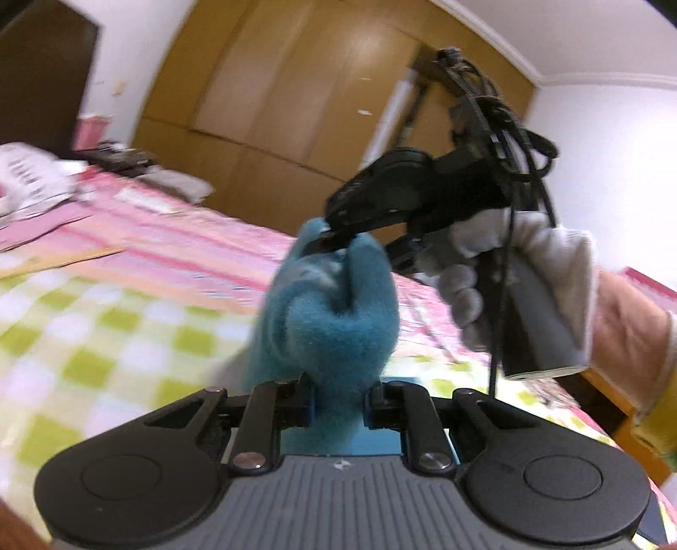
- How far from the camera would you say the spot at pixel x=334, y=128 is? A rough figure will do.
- 2.0 m
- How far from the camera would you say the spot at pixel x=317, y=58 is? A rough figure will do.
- 1.7 m
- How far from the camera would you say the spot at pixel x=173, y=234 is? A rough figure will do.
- 0.7 m
